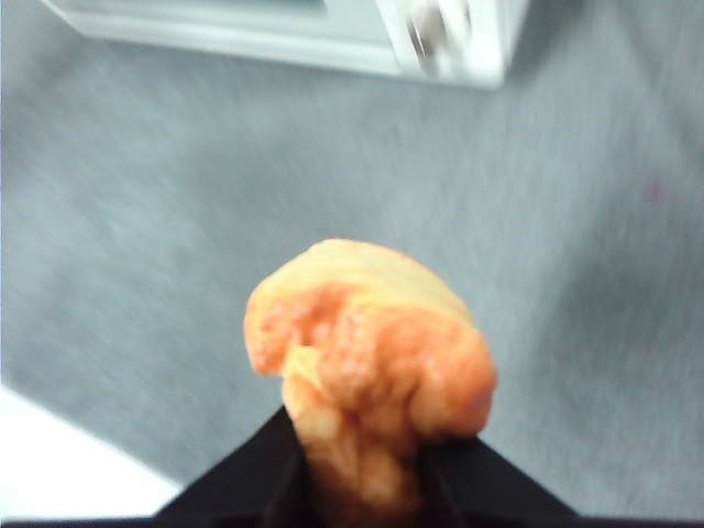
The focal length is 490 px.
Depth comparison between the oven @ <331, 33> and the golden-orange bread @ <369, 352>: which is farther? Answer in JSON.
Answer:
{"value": "oven"}
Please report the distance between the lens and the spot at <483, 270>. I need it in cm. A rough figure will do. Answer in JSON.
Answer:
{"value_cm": 29}
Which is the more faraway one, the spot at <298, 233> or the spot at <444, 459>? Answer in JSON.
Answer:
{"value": "spot at <298, 233>"}
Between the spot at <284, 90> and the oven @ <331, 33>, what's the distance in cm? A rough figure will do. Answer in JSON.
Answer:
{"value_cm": 7}
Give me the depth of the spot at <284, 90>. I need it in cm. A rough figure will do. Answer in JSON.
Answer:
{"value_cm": 36}
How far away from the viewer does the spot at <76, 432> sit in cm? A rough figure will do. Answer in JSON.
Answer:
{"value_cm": 34}
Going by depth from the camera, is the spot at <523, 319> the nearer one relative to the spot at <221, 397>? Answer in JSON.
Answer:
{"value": true}
